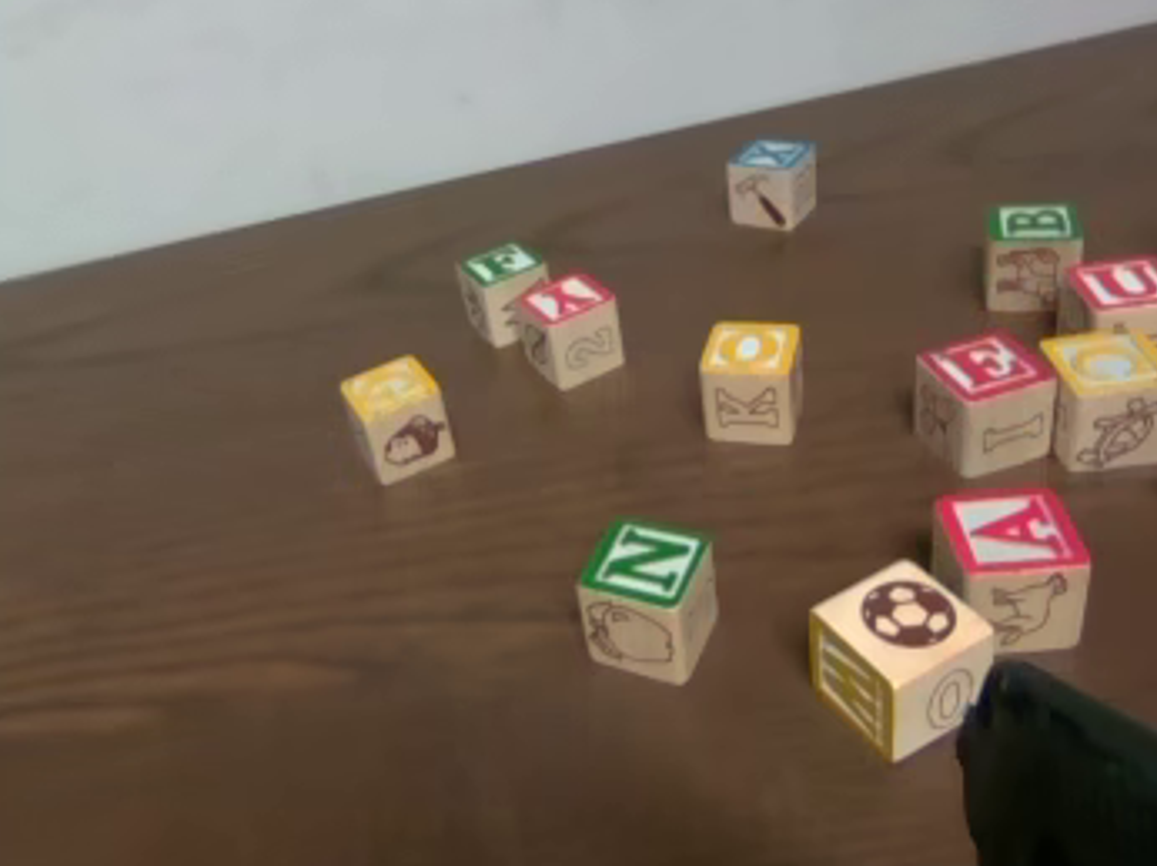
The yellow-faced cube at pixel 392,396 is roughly 1.3 inches across.
